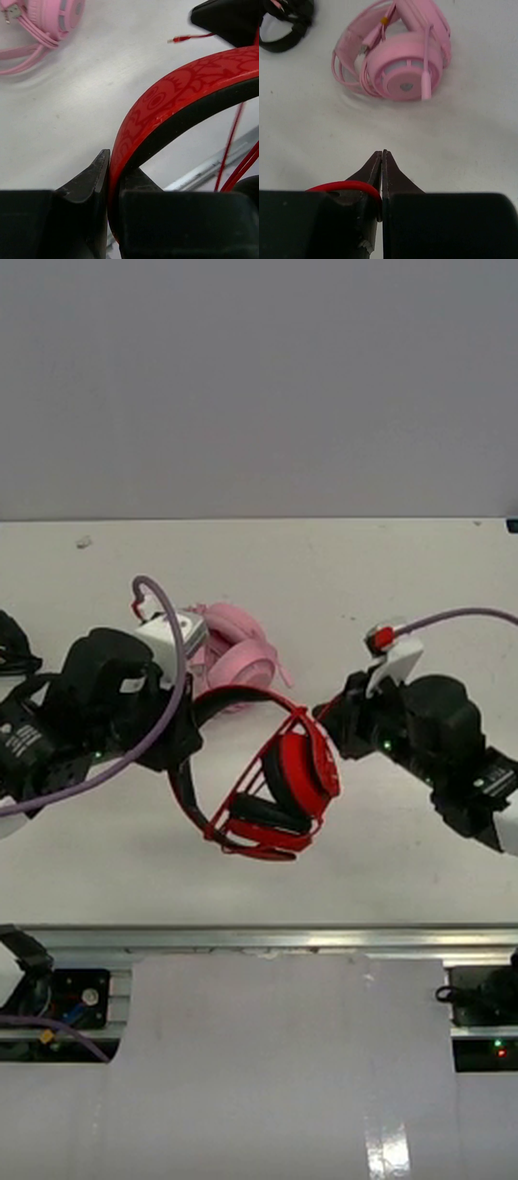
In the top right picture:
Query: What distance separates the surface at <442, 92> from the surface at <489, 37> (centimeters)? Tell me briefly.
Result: About 12.1 centimeters, straight-line.
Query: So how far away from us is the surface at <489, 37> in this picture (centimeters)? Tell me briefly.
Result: Estimated at 33.8 centimeters.
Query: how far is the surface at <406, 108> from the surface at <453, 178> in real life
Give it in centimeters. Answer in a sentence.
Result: I get 13.0 centimeters.
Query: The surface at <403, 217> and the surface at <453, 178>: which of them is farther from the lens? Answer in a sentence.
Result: I think the surface at <453, 178>.
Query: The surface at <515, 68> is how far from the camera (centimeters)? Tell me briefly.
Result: 30.6 centimeters or so.
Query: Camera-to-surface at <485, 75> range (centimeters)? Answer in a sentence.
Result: I'd say 31.7 centimeters.
